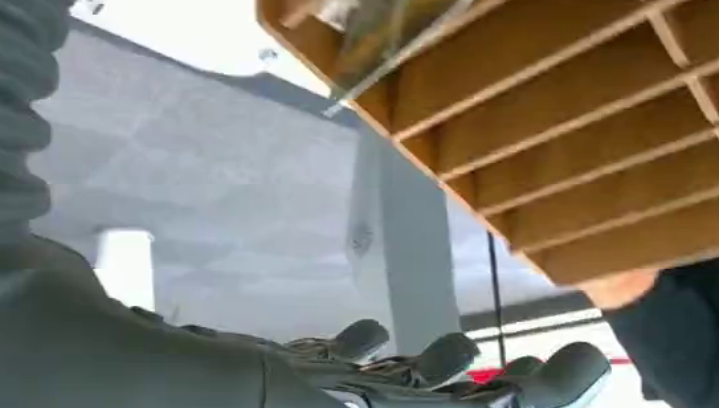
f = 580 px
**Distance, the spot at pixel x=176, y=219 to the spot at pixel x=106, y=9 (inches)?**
~108.9 in

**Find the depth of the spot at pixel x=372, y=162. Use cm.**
~150.7 cm

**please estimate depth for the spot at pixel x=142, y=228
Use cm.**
~297.2 cm

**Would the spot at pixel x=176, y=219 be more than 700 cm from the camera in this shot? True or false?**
false

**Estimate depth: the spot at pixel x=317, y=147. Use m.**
~2.248 m

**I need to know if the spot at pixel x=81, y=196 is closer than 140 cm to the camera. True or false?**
false

